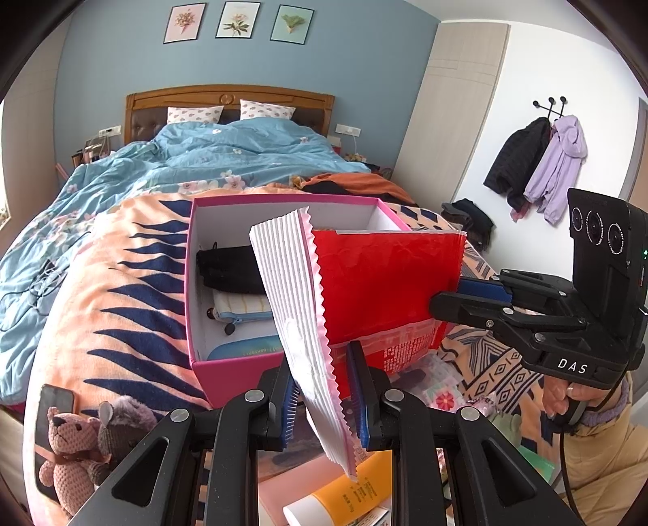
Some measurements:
[request] Tell me if the red plastic snack packet at (x=385, y=283) is farther away than the pink storage box at (x=227, y=364). Yes or no?
[reply] no
[request] Q: distance between the orange tube at (x=348, y=498) and the surface at (x=489, y=214)?
[reply] 187.1 centimeters
[request] Need the farther of the surface at (x=121, y=240) and the orange tube at (x=348, y=498) from the camera.
[reply] the surface at (x=121, y=240)
[request] Depth of the surface at (x=455, y=145) from the viewer?
[reply] 160.4 centimeters
[request] Where along the depth axis is the surface at (x=489, y=214), counting from the camera?
[reply] 145.4 centimeters
[request] For the log: distance between the red plastic snack packet at (x=385, y=283) and the pink storage box at (x=227, y=364)?
[reply] 11.1 centimeters
[request] distance camera the surface at (x=148, y=170)
[reply] 88.4 centimeters
[request] Are the camera and the surface at (x=491, y=300) separated by more than 20 centimeters? Yes or no?
[reply] no
